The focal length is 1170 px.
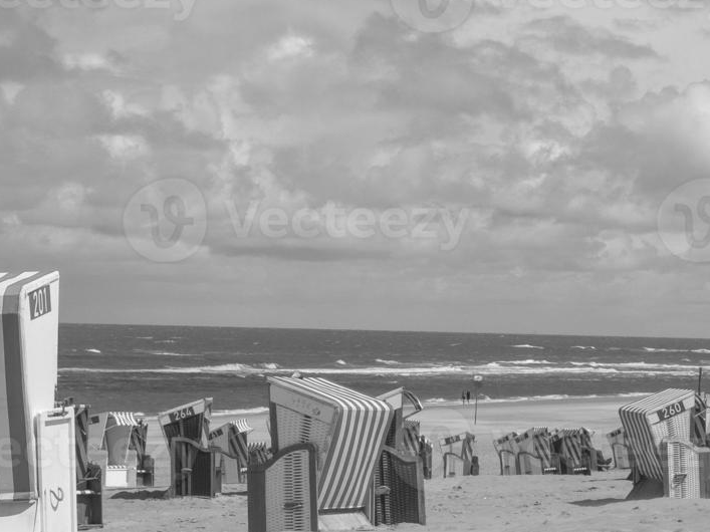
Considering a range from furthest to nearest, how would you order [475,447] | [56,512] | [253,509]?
1. [475,447]
2. [253,509]
3. [56,512]

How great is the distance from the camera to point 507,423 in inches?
1727

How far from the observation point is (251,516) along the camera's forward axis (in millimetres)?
10870

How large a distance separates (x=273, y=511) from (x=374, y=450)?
1.12 m

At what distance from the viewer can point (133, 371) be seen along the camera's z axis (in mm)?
79084

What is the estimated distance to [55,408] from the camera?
28.7 ft

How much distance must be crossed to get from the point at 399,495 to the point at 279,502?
1.36 metres

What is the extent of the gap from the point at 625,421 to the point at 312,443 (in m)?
5.72

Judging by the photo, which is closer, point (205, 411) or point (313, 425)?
point (313, 425)

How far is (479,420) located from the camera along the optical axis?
46.1m

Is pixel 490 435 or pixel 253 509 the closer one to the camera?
pixel 253 509

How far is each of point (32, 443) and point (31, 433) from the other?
0.23 ft

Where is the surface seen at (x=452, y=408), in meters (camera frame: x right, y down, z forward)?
(4.45, 6.48, 53.32)

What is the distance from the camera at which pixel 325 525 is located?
11.0 meters

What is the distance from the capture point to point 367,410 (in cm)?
1110

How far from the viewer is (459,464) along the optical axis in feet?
83.4

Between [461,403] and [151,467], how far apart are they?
120 ft

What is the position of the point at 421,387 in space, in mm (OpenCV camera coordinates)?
(4133, 7574, 72666)

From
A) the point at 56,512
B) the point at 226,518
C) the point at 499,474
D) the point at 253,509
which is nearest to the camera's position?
the point at 56,512

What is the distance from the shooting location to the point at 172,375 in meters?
76.3

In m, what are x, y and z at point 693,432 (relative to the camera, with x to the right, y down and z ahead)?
(4.78, 2.35, 16.35)

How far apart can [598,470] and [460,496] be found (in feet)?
22.5
